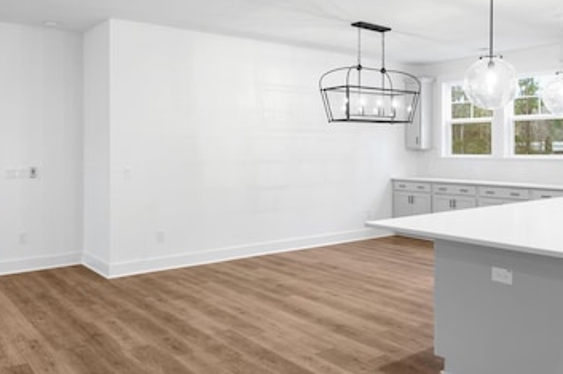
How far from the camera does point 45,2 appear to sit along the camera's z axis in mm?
5083

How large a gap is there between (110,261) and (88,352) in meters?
2.13

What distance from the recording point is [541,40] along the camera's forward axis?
6622 mm

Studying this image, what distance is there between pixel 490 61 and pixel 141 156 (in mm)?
3949

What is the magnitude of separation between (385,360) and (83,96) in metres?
4.68

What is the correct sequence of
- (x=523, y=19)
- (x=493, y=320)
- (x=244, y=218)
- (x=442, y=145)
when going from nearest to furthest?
1. (x=493, y=320)
2. (x=523, y=19)
3. (x=244, y=218)
4. (x=442, y=145)

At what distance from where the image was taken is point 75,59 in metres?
6.40

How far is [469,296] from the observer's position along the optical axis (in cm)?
308

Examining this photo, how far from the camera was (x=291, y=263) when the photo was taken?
6.46m

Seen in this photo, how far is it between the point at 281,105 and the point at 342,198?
5.46 ft

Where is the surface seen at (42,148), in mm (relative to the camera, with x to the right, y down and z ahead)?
(-2666, -441, 6247)

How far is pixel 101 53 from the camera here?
19.4ft

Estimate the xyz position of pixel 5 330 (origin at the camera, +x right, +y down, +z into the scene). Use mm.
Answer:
(-2054, 1063, 4275)

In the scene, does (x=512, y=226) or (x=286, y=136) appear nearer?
(x=512, y=226)

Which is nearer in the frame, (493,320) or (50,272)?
(493,320)

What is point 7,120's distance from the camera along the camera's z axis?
19.8 feet

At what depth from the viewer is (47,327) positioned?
433 centimetres

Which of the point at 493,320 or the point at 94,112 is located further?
the point at 94,112

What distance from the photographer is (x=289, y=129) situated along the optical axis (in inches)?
282

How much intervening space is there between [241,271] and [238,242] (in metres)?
0.76

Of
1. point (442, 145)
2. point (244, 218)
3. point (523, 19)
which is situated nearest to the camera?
point (523, 19)

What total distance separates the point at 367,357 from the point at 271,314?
115cm

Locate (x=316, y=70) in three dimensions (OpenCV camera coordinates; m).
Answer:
(0.49, -1.61, 7.39)
